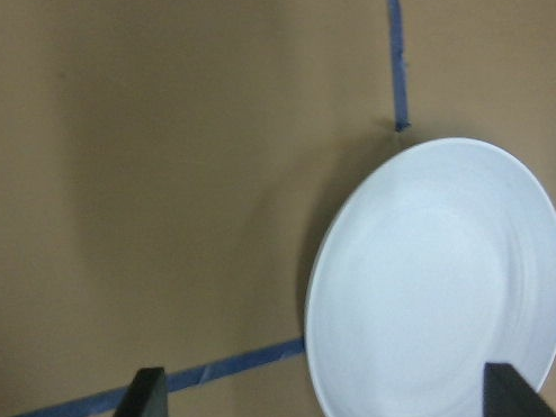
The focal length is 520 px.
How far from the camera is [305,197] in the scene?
0.30 metres

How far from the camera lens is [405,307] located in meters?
0.34

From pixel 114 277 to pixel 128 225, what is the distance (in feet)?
0.09

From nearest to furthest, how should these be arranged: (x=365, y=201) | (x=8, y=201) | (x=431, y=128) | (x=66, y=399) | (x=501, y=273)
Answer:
(x=8, y=201)
(x=66, y=399)
(x=365, y=201)
(x=431, y=128)
(x=501, y=273)

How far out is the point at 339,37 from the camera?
0.976 feet

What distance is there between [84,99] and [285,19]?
4.51 inches

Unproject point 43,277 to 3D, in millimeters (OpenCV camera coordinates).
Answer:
(-113, 33, 252)

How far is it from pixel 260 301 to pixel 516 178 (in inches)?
7.38

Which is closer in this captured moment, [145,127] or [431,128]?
[145,127]

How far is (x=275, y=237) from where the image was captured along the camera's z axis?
0.981 feet

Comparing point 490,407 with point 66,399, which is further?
point 66,399

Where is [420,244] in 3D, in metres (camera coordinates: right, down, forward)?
(0.092, 0.023, 0.338)

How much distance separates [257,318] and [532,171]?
0.743 ft

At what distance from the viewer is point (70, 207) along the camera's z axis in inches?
9.96

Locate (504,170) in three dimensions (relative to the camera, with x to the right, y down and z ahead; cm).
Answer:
(14.8, -2.5, 34.0)

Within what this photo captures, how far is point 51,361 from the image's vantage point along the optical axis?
25.9 centimetres

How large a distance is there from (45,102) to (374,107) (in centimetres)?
18.1

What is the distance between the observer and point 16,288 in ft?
0.81

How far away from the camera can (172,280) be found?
10.96 inches

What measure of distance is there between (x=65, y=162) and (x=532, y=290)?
32.5 cm

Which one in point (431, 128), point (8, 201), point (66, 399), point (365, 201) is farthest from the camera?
point (431, 128)

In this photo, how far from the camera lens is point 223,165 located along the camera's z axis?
0.28m

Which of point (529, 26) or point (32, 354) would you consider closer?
point (32, 354)
